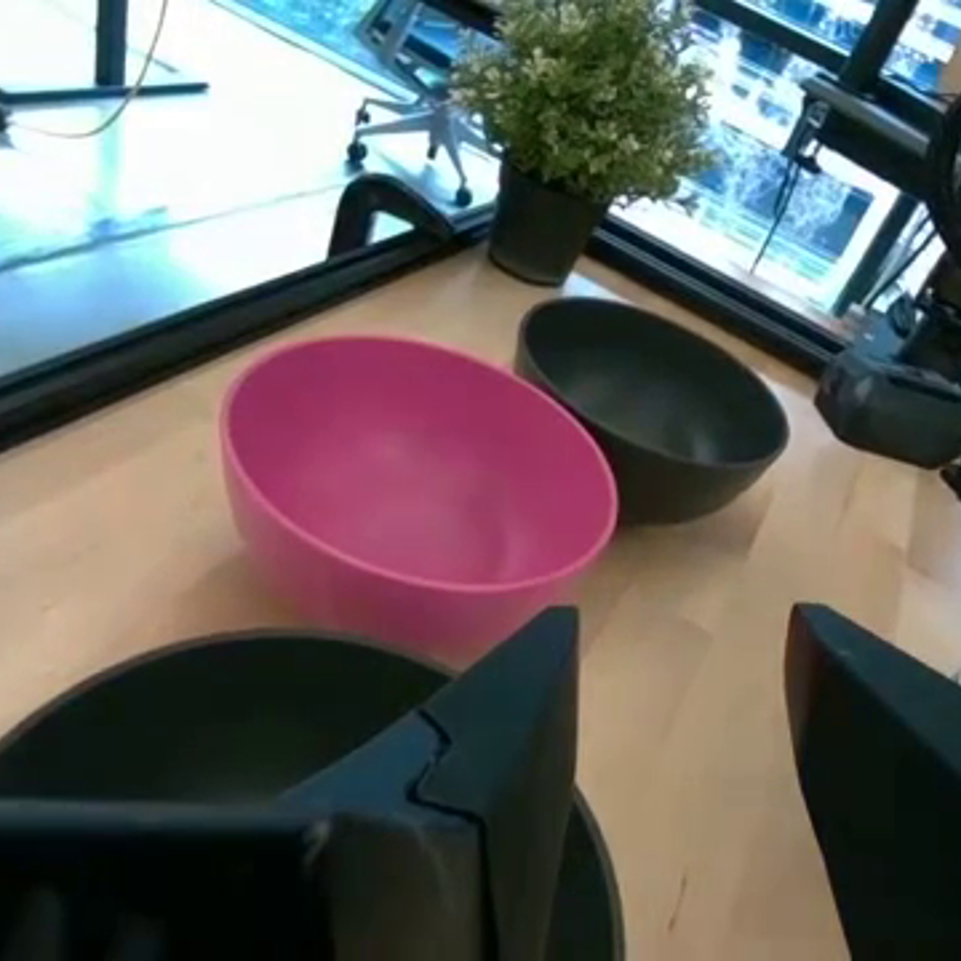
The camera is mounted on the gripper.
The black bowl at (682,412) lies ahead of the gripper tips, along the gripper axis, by 409 mm.
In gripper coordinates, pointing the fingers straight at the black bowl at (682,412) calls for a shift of 36 mm right and 79 mm down.
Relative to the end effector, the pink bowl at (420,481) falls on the left.
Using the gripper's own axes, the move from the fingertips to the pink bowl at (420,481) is 94 mm left, 75 mm down and 272 mm forward.
